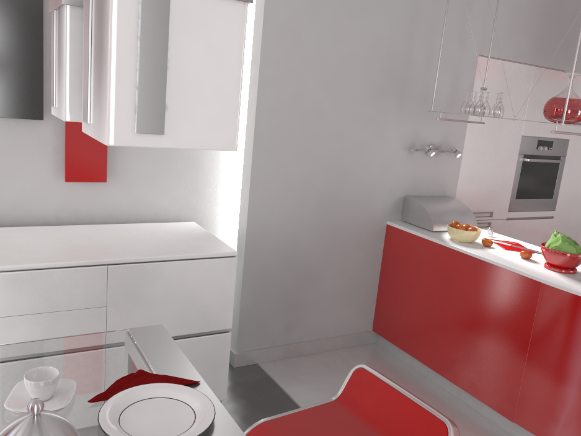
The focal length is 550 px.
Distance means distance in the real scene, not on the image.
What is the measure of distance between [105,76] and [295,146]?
9.35 ft

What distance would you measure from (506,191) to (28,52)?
3372 mm

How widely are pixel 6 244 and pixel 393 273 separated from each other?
2.30 metres

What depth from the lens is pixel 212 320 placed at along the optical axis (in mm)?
2658

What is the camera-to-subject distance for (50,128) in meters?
2.74

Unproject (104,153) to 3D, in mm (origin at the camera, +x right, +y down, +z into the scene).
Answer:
(-954, -331, 2836)

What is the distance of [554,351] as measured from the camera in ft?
8.66

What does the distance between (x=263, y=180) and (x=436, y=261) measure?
1145 mm

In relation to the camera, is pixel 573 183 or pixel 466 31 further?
pixel 573 183

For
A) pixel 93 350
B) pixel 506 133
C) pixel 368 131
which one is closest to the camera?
pixel 93 350

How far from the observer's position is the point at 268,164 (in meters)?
3.14

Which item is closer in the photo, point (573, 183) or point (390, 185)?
point (390, 185)

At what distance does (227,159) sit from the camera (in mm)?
3242

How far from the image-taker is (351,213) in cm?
352

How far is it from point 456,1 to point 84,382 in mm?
3315

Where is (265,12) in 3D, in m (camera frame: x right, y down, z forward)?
(-0.13, -1.09, 2.92)

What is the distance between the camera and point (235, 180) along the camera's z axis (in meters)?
3.30

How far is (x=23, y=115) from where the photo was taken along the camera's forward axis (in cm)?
261

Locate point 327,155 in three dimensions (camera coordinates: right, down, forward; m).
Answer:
(0.22, -0.38, 3.33)

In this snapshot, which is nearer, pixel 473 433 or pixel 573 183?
pixel 473 433

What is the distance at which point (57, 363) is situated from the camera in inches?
48.1

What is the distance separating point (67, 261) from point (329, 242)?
169cm

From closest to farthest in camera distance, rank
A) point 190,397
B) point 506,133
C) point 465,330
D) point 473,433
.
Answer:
point 190,397
point 473,433
point 465,330
point 506,133
